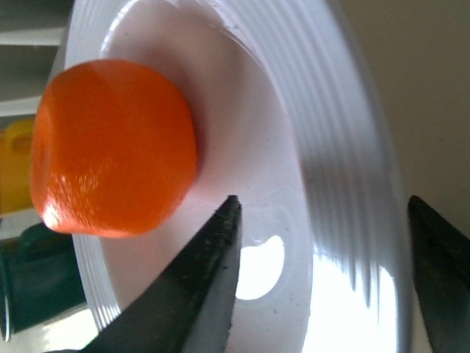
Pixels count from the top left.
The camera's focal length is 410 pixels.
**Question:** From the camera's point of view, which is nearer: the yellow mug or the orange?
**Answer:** orange

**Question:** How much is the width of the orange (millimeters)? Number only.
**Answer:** 63

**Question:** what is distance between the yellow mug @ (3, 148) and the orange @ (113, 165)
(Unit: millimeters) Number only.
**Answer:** 219

